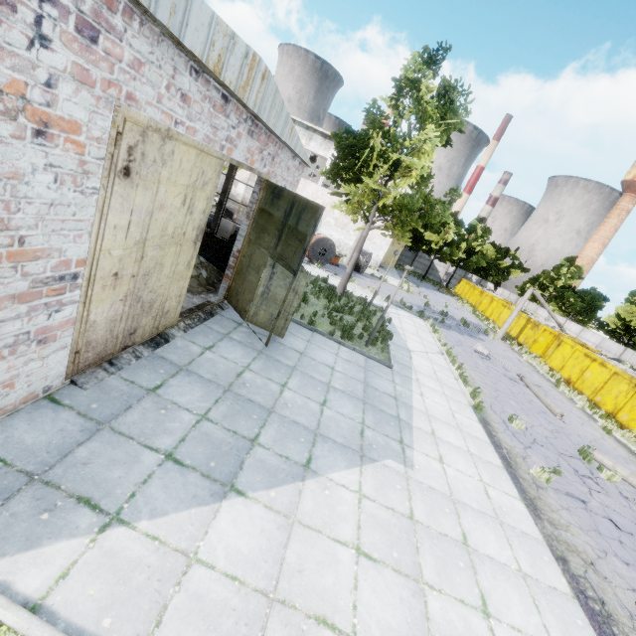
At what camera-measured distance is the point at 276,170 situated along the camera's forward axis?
9383 millimetres

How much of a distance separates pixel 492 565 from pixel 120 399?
21.8 ft

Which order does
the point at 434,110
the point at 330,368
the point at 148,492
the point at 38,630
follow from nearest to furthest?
the point at 38,630
the point at 148,492
the point at 330,368
the point at 434,110

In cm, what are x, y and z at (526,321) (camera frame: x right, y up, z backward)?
(1886, -32, -2881)

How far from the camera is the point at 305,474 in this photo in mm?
5312

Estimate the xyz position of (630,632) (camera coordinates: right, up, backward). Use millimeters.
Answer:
(5079, -5111, -5168)

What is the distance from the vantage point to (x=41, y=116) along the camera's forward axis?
2980 mm

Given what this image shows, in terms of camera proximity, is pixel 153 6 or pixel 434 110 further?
pixel 434 110

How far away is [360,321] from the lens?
1450 centimetres

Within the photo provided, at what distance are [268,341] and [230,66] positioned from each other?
5715 millimetres

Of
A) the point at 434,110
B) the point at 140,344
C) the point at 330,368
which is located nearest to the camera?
the point at 140,344

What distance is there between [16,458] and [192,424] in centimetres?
212

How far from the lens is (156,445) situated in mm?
4648

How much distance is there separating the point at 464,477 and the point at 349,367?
4.09 m

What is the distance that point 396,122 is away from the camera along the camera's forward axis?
14547mm

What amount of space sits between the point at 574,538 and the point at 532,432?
16.0 ft

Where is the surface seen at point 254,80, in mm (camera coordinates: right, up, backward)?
(-1125, 4224, -5668)

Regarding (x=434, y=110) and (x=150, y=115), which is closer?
(x=150, y=115)

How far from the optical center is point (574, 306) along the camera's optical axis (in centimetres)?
3741

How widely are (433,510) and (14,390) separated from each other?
22.2 feet

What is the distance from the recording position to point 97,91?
133 inches

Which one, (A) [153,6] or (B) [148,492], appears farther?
(B) [148,492]

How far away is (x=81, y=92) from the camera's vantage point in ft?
10.6
